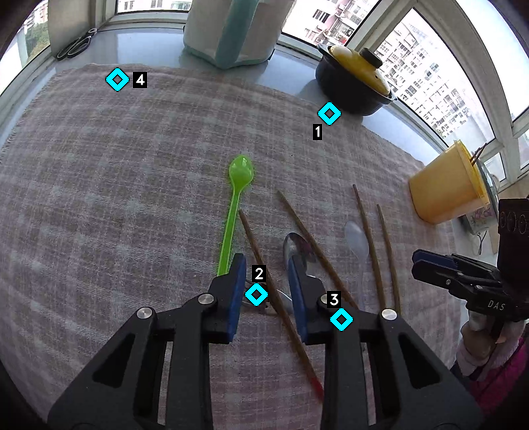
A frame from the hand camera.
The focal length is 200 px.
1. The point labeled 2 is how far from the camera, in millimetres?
160mm.
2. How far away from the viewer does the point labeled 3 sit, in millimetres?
61mm.
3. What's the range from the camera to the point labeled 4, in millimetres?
186mm.
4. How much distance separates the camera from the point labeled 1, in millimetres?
303mm.
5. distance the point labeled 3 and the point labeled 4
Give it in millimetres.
347mm.
